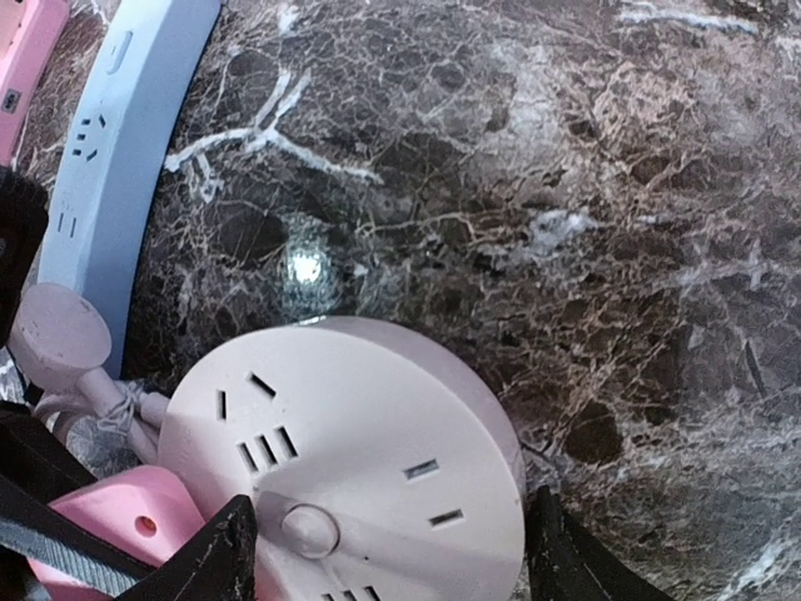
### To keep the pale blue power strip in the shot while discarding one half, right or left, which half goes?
right

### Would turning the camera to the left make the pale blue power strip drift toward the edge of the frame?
no

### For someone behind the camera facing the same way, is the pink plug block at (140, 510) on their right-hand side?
no

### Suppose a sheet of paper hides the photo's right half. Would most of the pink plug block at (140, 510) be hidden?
no

